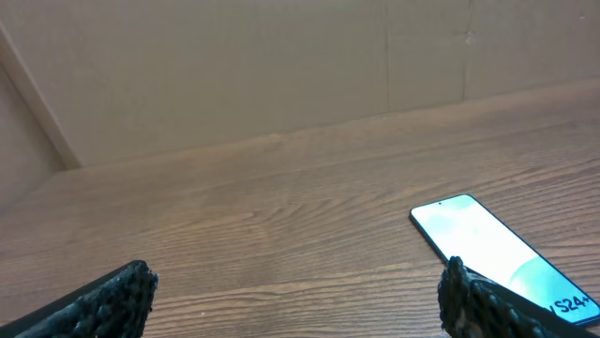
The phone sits 26cm from the gripper's fingertips.
